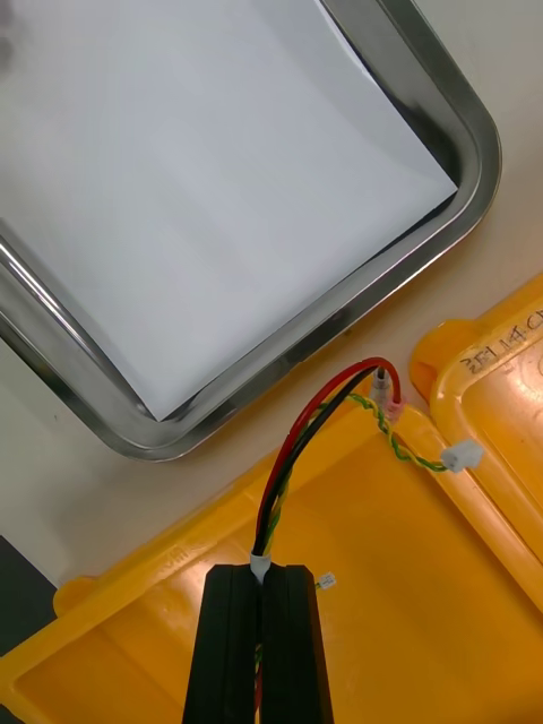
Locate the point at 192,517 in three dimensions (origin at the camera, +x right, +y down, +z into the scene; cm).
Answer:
(-3.7, 8.3, 23.8)

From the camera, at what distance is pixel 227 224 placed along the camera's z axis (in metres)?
0.245

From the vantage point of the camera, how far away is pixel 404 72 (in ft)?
0.679

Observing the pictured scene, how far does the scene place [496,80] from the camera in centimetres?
22.3

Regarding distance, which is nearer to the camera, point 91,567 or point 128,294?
point 128,294

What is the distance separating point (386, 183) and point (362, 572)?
248mm

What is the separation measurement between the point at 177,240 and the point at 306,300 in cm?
8.0

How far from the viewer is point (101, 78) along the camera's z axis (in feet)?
0.755

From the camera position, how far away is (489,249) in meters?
0.245

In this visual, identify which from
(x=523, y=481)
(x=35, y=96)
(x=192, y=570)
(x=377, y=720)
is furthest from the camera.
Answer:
(x=377, y=720)

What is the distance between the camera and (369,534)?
0.970 ft

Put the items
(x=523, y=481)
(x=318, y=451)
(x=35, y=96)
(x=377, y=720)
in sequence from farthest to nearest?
(x=377, y=720) → (x=523, y=481) → (x=35, y=96) → (x=318, y=451)

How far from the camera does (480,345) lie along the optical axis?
0.629 ft

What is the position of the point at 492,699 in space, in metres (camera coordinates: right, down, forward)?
(0.171, 0.250, 0.327)

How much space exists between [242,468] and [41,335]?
0.480ft

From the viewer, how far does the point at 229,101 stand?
0.750ft

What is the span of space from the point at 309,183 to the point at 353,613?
286 mm

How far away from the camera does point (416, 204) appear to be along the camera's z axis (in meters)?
0.230

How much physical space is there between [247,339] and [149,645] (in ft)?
0.819

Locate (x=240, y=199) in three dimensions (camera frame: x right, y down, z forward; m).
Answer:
(-0.012, -0.088, 0.241)

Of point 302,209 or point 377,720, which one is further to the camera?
point 377,720

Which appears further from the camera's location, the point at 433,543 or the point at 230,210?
the point at 433,543

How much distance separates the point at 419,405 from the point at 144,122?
8.74 inches
